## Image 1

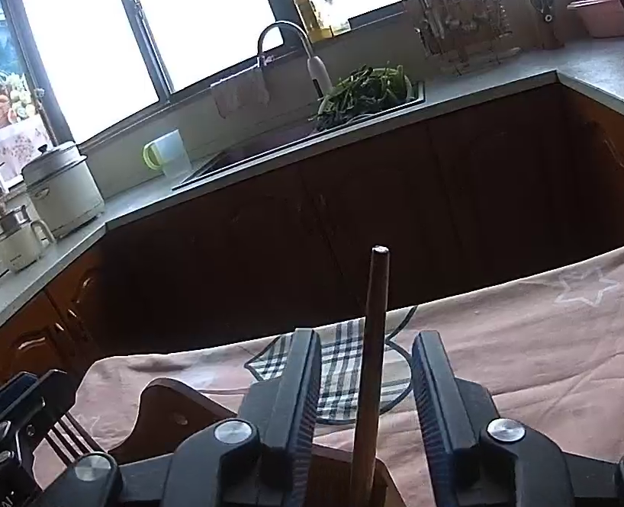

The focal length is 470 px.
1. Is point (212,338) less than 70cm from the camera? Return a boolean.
False
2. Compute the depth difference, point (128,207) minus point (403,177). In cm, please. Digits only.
33
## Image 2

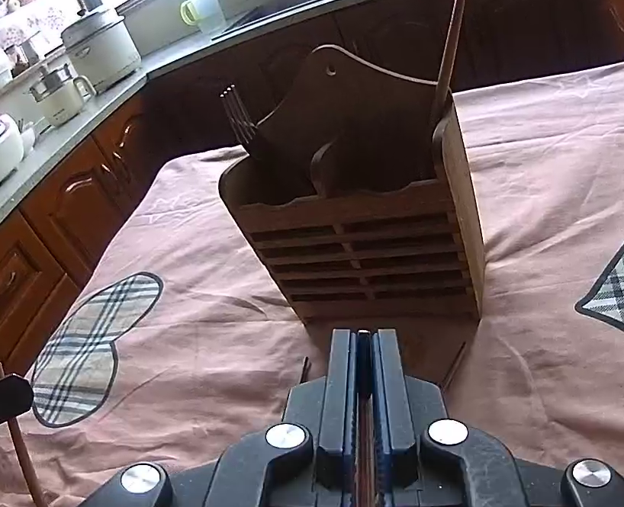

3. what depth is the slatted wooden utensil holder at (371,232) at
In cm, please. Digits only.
28
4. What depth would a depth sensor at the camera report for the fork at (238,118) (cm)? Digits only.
31
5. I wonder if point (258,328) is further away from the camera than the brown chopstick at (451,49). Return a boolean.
True
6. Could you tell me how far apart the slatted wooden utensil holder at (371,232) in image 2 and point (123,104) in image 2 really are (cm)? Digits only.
139
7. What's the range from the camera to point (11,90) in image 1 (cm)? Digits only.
187
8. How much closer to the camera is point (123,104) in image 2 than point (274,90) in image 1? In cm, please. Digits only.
26
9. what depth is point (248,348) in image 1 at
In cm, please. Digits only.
52
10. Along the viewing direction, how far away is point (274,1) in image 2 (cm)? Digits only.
165
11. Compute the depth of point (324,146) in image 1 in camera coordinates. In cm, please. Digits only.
118
